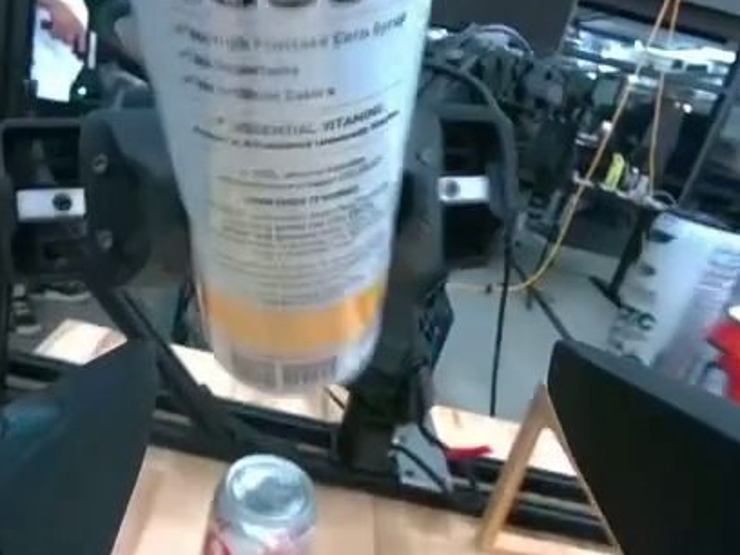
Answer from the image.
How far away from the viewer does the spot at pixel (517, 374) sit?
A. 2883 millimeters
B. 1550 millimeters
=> A
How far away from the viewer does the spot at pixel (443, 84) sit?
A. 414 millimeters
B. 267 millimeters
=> A
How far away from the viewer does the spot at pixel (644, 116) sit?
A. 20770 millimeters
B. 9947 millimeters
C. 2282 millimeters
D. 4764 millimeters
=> D
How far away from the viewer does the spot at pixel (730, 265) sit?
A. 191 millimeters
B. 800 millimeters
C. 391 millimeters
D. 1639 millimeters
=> C
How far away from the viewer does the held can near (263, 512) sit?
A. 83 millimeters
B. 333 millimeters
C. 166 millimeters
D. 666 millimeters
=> B
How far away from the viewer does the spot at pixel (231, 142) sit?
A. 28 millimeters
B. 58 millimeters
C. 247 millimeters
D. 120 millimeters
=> D
